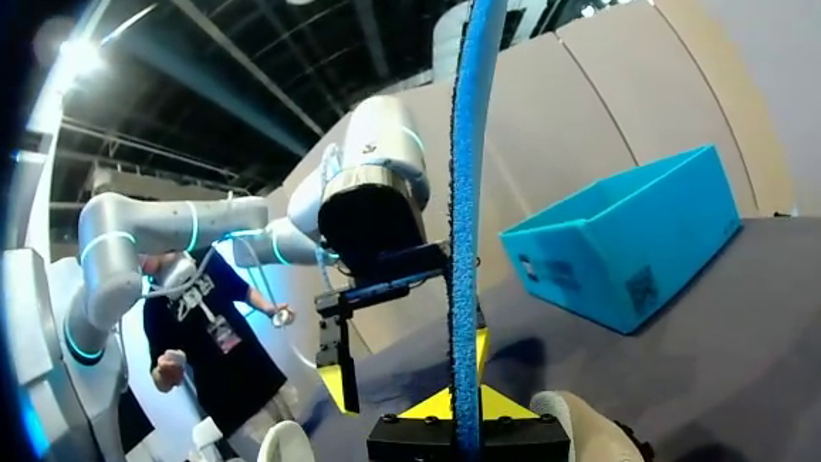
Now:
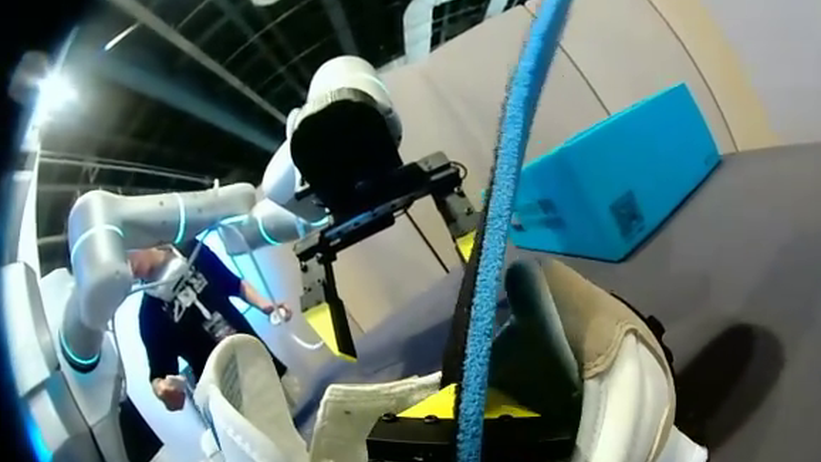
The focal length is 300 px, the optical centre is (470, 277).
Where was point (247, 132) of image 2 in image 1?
[270, 130]
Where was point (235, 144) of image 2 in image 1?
[257, 139]
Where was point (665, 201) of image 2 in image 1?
[680, 273]
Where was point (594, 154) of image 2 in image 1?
[617, 227]
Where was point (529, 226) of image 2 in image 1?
[543, 279]
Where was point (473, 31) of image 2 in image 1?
[503, 56]
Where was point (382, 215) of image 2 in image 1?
[398, 288]
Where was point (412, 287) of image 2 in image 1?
[419, 309]
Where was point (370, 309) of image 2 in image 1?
[374, 324]
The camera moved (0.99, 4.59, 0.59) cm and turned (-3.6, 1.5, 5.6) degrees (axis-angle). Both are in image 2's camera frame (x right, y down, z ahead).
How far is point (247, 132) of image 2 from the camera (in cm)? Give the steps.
Same point in image 1: (270, 130)
Lens distortion: too large to triangulate
Depth ≈ 404.2 cm
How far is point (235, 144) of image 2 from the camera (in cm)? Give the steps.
Same point in image 1: (257, 139)
Lens distortion: too large to triangulate
Depth ≈ 400.3 cm
